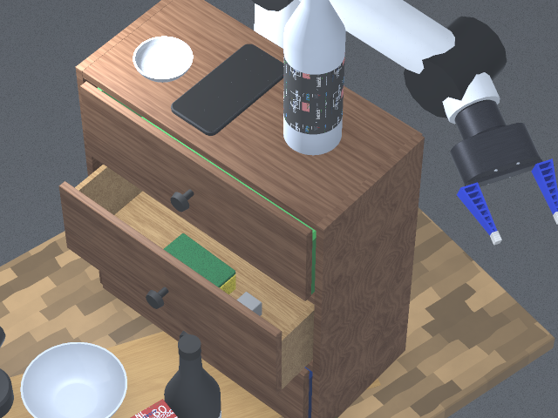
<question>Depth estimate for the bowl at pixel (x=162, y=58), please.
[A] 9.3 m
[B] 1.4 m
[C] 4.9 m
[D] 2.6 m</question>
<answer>D</answer>
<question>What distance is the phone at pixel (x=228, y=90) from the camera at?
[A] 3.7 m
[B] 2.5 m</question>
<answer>B</answer>
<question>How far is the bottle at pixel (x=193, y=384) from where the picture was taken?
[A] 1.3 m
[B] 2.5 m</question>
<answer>B</answer>
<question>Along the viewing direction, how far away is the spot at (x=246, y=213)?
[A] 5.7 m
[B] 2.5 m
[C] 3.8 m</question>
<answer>B</answer>
